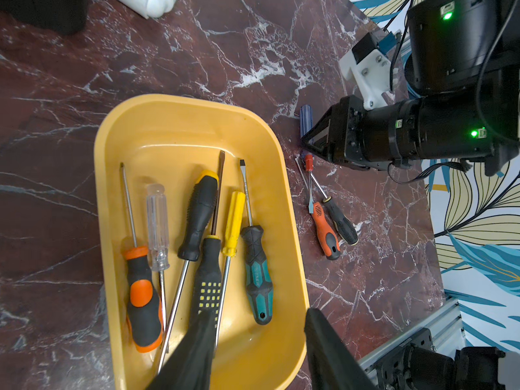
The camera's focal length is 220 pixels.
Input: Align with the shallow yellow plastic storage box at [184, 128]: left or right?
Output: left
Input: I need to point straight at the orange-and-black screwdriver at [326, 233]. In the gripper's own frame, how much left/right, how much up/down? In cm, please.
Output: right by 9.8, then down by 10.3
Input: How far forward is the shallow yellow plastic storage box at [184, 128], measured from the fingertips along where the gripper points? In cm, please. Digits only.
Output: 15.9
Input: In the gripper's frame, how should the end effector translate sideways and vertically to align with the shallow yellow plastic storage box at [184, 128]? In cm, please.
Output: left by 7.4, then up by 4.5
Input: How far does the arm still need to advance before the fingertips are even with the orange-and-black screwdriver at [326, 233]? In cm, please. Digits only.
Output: 19.8
